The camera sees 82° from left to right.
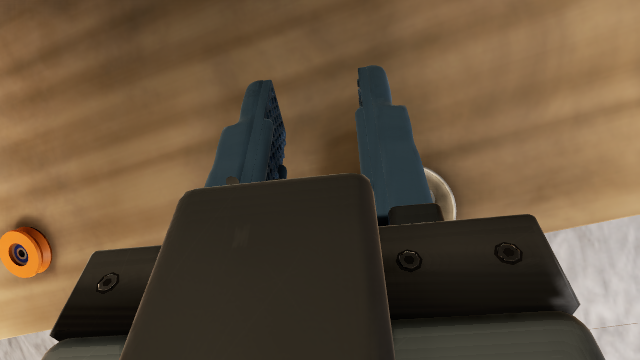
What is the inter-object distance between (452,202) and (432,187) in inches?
1.00

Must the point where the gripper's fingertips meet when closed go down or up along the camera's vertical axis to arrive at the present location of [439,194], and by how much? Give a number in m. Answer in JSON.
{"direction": "down", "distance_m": 0.046}

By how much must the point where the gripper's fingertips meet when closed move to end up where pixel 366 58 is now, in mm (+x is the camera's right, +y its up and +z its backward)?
(42, 76, -174)

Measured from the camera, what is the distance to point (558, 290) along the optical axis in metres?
0.06

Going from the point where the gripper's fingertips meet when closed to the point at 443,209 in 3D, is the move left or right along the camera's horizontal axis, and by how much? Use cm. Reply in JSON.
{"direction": "right", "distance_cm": 11.0}

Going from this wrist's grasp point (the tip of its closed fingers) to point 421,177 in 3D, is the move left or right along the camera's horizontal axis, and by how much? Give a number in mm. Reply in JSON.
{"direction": "right", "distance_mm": 27}

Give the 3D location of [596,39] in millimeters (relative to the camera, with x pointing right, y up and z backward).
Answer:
(217, 110, -288)

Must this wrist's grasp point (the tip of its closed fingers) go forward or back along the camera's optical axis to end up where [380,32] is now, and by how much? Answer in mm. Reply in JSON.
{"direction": "forward", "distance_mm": 167}

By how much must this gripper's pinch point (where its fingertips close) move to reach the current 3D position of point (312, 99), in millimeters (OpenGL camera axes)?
(-7, 43, -192)

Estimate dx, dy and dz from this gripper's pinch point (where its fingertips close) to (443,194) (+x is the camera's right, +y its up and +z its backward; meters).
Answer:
(0.108, -0.045, -0.167)

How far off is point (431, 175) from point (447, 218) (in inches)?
1.61

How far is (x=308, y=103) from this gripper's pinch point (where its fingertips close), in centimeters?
19.8

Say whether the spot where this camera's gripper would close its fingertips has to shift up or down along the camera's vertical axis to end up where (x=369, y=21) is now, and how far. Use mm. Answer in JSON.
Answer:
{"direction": "up", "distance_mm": 106}

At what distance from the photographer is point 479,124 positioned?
0.32m

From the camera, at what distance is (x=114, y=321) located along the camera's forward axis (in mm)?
69

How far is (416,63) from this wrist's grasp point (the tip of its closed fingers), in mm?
198

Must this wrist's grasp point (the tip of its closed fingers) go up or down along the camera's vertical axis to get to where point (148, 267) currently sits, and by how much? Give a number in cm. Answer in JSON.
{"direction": "down", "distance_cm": 5.1}

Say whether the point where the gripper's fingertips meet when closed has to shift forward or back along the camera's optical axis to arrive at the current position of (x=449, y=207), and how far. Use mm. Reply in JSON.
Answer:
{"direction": "forward", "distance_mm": 162}

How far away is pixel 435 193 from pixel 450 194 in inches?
0.88

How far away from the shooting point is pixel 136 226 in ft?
1.38
